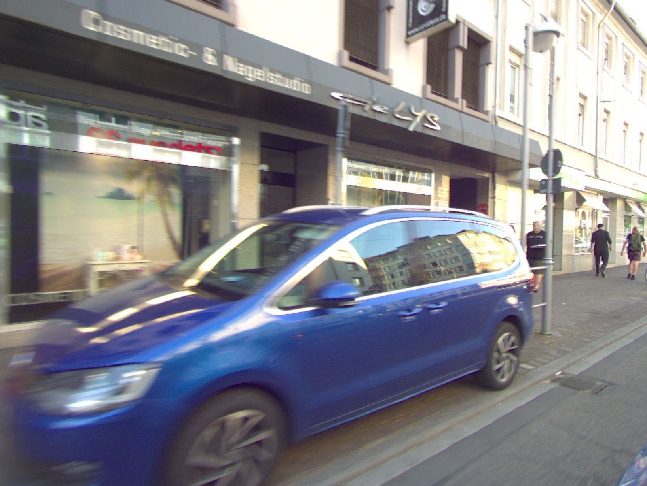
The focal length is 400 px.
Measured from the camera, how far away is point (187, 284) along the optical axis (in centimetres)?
288

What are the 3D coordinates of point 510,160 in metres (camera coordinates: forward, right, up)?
(9.84, 4.67, 1.97)

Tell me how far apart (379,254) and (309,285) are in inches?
39.0

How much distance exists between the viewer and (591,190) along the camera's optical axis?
15.9 meters

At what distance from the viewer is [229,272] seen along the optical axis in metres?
3.26

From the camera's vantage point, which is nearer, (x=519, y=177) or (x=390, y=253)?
(x=390, y=253)

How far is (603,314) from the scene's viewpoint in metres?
7.45

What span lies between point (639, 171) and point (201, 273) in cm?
2510

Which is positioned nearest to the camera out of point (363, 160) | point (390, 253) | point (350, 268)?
point (390, 253)

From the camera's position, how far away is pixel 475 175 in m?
11.5

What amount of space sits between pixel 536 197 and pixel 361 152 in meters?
8.10

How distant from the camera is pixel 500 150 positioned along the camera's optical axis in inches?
346

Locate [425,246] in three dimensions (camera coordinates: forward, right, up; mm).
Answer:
(3133, 801, -30)

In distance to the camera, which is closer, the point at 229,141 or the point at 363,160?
the point at 229,141

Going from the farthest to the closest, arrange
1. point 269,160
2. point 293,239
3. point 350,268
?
point 269,160 → point 350,268 → point 293,239

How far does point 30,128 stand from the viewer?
16.0 ft

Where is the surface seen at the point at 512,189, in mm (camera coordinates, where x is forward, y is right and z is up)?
(12190, 5875, 1594)

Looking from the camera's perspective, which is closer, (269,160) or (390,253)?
(390,253)

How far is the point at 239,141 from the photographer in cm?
651

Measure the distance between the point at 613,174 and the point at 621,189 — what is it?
89 centimetres

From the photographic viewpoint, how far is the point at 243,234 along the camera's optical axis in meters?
3.60

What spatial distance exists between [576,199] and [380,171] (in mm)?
12276

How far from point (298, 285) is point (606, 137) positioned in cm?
1987
